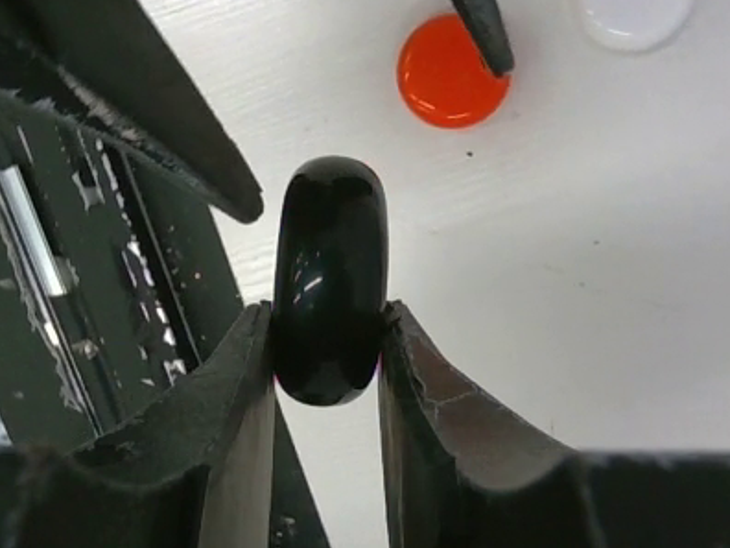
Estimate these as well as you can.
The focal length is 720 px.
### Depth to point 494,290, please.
14 in.

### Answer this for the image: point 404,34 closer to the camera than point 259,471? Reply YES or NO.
NO.

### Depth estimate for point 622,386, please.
14 in.

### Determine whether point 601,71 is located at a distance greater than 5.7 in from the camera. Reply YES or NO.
YES.

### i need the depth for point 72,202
14 in.

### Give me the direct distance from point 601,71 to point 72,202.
10 in.

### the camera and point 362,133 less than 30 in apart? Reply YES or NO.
YES.

